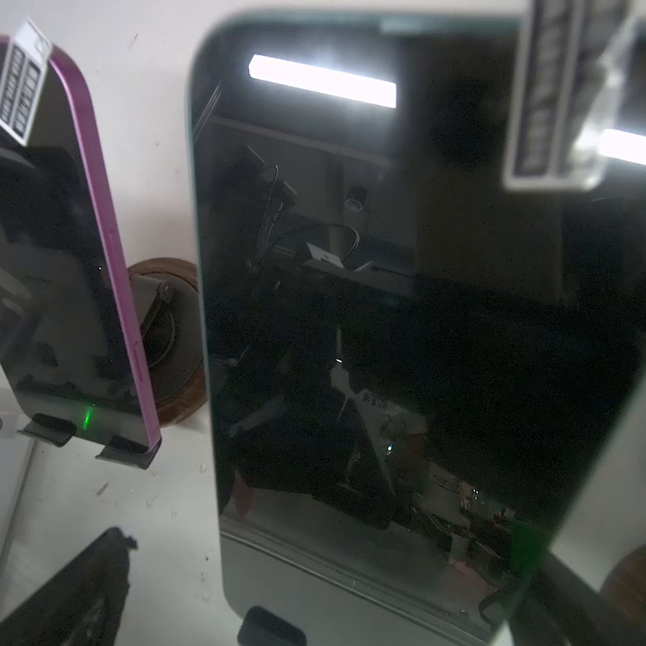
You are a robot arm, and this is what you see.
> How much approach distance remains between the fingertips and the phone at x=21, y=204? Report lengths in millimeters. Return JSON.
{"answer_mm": 61}
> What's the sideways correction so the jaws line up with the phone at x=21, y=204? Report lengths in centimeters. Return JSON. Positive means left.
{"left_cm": 9.4}
